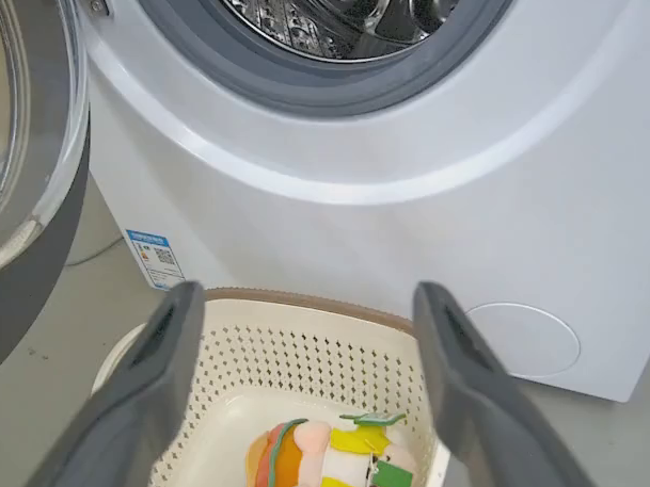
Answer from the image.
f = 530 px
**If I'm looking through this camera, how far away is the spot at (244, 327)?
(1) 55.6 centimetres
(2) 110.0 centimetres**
(1) 55.6 centimetres

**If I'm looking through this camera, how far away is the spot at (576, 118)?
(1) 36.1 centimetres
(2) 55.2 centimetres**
(1) 36.1 centimetres

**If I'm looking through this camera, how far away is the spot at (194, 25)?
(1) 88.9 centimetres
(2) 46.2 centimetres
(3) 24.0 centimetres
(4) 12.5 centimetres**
(2) 46.2 centimetres

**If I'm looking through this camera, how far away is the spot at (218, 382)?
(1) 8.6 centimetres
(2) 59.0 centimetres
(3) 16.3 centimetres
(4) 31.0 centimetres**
(2) 59.0 centimetres

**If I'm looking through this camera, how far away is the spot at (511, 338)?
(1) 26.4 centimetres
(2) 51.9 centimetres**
(2) 51.9 centimetres

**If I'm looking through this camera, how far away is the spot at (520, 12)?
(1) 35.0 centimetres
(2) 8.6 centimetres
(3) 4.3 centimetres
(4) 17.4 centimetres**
(1) 35.0 centimetres

